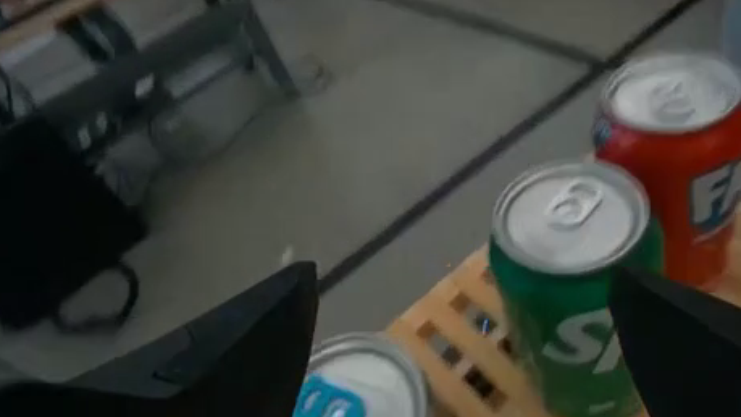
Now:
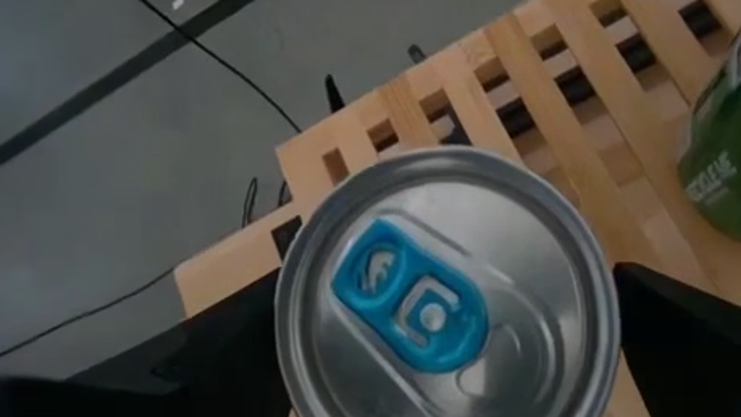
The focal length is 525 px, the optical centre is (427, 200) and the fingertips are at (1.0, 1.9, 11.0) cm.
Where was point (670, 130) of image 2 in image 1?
[528, 378]
